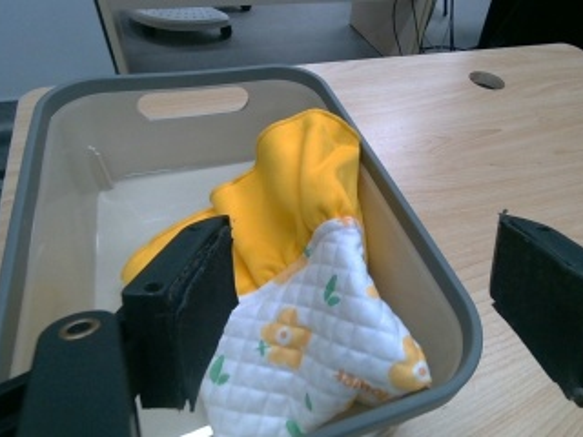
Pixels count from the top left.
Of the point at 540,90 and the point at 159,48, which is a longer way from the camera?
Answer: The point at 159,48 is farther.
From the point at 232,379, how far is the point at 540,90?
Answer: Estimated: 53.5 cm.
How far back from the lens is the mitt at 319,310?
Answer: Roughly 19.7 cm from the viewpoint.
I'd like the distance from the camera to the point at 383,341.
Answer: Roughly 17.2 cm.
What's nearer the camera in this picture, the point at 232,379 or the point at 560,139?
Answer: Going with the point at 232,379.
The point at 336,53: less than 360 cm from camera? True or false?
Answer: true
